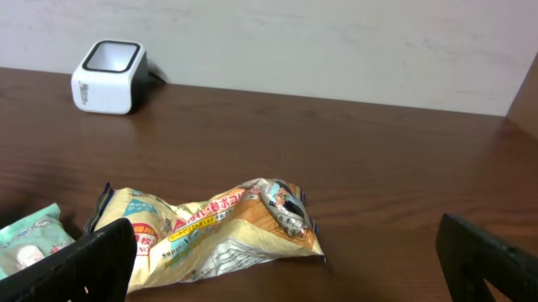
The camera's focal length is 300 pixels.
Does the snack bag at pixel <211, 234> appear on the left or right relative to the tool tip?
Left
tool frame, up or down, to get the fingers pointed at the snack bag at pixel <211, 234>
Down
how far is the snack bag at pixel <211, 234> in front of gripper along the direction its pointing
4.2 inches
